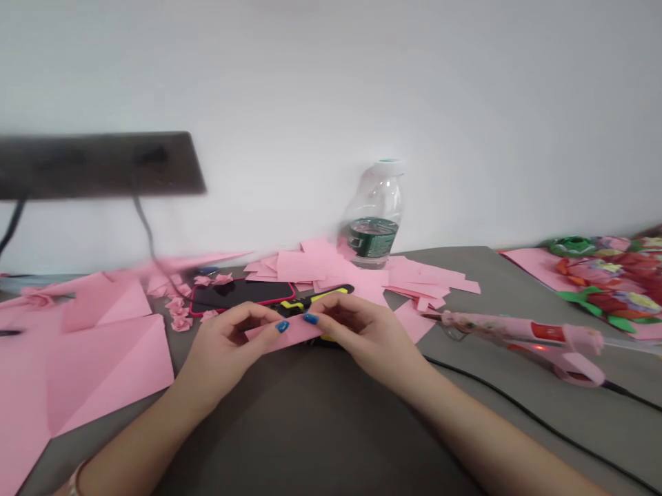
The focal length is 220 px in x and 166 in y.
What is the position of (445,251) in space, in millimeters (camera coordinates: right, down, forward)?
(204, 9, 476)

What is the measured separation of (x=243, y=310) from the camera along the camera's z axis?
0.634ft

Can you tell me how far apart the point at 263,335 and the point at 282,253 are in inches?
7.58

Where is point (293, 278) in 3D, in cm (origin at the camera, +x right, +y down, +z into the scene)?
(-6.0, 6.3, 33.4)

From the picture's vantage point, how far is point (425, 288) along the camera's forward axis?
0.35m

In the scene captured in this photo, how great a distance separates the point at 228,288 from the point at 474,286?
1.204ft

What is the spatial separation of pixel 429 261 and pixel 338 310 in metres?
0.25

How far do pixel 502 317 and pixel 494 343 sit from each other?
0.248 ft

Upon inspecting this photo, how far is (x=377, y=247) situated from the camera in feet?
1.06

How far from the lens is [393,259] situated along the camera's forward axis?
42.7cm

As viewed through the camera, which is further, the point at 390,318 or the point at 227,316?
the point at 390,318

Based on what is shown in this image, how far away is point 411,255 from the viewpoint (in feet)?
1.47

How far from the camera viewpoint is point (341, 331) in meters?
0.20

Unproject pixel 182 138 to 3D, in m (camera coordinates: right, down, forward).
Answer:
(-0.145, -0.145, 0.184)

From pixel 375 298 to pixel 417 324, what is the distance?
0.06 m

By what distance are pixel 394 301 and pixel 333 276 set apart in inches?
3.65

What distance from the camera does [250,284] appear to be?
0.33m

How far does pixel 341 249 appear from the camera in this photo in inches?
14.09

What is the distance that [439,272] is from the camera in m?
0.40
